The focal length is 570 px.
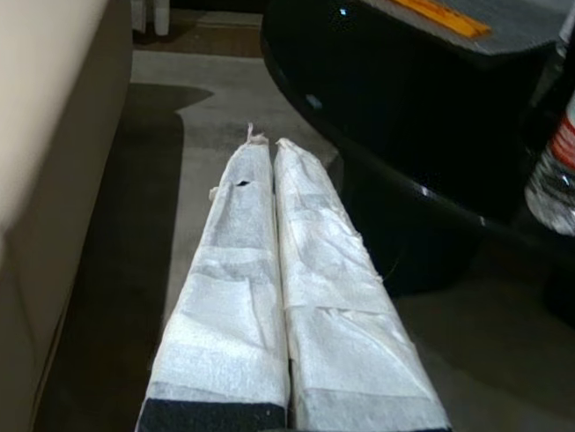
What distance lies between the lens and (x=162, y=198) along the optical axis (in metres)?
1.144

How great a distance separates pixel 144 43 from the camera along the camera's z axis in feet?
5.424

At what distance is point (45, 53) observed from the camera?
26.24 inches

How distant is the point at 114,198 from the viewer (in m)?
1.123

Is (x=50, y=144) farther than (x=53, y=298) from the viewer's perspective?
No

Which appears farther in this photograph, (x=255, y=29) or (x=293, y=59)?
(x=255, y=29)

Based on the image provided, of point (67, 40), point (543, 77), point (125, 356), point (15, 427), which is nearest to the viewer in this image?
point (15, 427)

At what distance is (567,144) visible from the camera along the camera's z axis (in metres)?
0.487

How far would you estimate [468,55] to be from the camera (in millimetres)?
811

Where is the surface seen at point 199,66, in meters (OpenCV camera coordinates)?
(-0.256, -0.425, 1.588)

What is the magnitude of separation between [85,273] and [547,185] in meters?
0.742

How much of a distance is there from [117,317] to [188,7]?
131.2 cm

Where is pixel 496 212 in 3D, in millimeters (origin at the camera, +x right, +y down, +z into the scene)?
(183, -3, 536)

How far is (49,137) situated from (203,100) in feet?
2.980

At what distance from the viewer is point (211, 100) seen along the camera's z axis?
4.778ft

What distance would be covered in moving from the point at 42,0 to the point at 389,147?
0.545 meters

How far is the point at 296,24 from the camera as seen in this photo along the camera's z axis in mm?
822

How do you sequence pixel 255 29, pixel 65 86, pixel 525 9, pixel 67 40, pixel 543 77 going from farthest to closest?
1. pixel 255 29
2. pixel 525 9
3. pixel 543 77
4. pixel 67 40
5. pixel 65 86

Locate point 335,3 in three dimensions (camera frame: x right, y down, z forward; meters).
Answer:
(0.073, -0.335, 0.902)

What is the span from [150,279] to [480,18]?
0.689 meters

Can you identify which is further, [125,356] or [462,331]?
[462,331]

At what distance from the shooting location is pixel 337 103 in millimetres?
658

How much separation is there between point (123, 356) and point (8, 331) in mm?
402
